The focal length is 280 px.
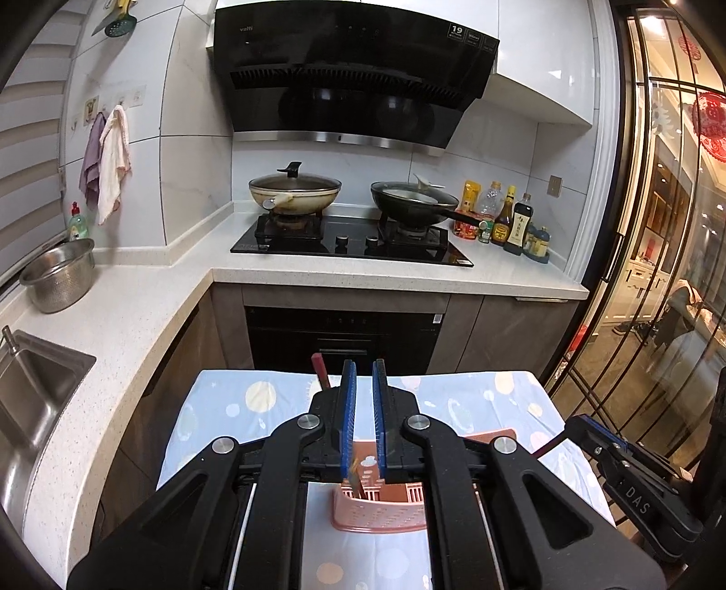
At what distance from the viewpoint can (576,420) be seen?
0.459 ft

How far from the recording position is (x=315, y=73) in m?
0.69

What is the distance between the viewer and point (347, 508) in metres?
0.20

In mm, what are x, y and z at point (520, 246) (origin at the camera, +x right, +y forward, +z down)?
(669, 1049, -207)

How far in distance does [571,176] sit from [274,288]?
126.1cm

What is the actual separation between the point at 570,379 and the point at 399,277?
990 millimetres

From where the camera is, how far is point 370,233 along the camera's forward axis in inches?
39.47

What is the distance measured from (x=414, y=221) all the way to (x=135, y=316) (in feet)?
2.83

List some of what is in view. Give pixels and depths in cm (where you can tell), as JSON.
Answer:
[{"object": "steel bowl", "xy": [59, 275]}, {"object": "blue spotted cloth", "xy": [227, 409], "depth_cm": 37.5}, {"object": "glass door", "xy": [658, 272]}, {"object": "sink", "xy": [32, 395]}, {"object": "pink perforated utensil basket", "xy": [386, 513], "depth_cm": 19.8}, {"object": "L-shaped counter", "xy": [136, 309], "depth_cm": 45.5}]

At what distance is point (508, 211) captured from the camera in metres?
1.07

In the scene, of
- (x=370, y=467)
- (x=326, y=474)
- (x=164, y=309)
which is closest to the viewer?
(x=326, y=474)

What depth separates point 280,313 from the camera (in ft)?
2.52

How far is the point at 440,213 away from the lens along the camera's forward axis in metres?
0.85

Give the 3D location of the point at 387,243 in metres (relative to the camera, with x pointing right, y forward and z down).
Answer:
(0.079, 0.931, -0.174)

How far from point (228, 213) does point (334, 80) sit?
2.269 feet

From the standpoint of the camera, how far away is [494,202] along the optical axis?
1161 mm

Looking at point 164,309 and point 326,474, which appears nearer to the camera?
point 326,474

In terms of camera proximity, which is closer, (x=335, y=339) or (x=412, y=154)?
(x=335, y=339)
